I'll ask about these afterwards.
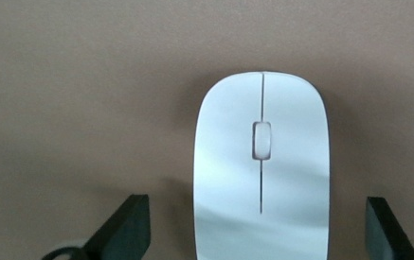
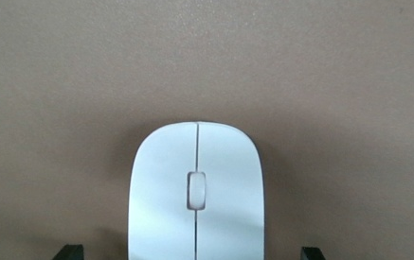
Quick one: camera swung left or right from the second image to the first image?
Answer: left
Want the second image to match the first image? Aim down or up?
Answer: down
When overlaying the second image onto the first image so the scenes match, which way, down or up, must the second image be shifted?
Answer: up
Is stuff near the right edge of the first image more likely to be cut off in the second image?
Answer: no
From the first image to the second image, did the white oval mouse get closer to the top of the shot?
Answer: no
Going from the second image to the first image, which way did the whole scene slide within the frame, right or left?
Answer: right
